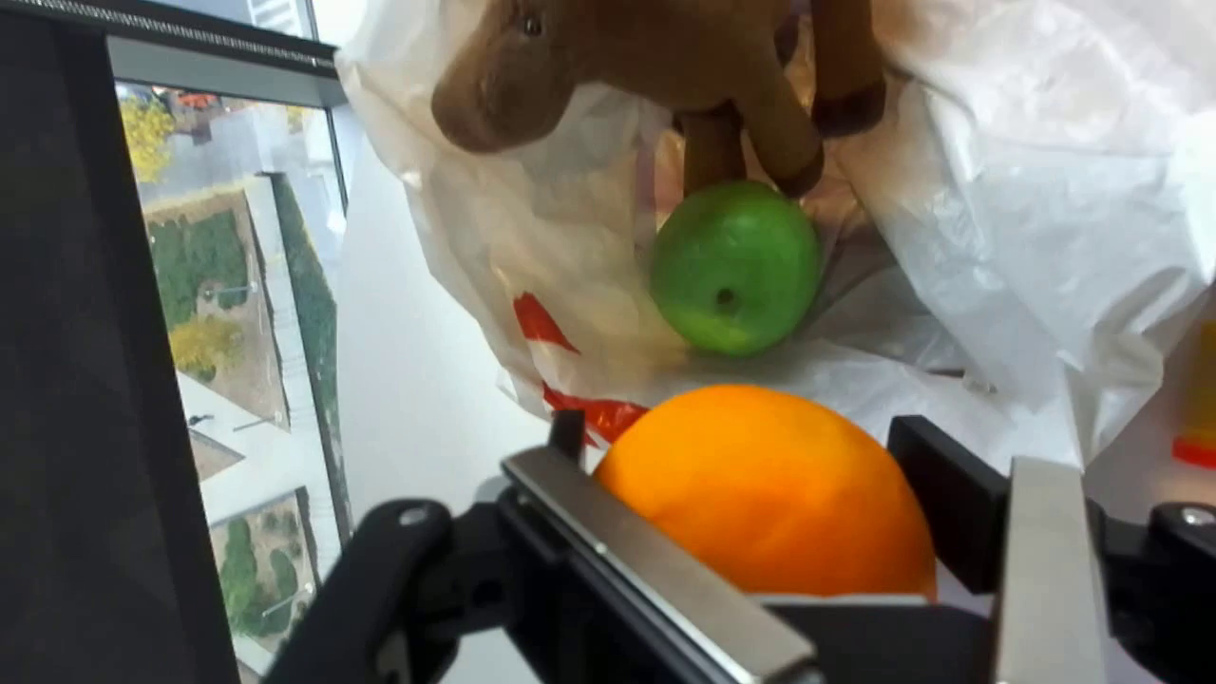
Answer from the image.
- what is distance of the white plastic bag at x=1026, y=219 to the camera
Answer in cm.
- 24.9 centimetres
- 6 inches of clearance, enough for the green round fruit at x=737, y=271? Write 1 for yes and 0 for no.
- 1
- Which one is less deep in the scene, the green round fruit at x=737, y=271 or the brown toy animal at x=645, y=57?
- the brown toy animal
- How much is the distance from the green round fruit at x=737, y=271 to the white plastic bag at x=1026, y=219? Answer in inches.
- 4.2 inches
